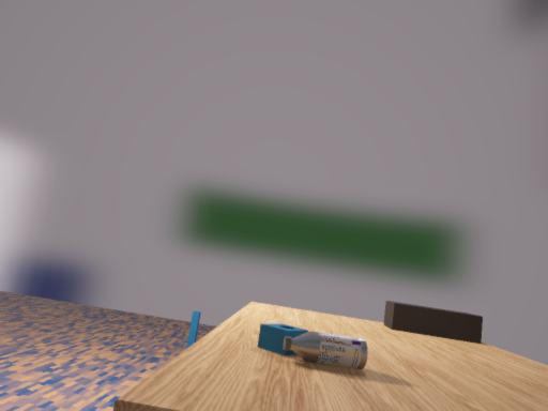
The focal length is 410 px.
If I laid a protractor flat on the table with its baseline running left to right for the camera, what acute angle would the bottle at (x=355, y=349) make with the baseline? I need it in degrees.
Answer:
About 8°
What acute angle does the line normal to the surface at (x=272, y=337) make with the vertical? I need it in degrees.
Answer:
About 90°
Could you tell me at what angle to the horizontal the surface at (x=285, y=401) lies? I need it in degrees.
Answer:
About 0°
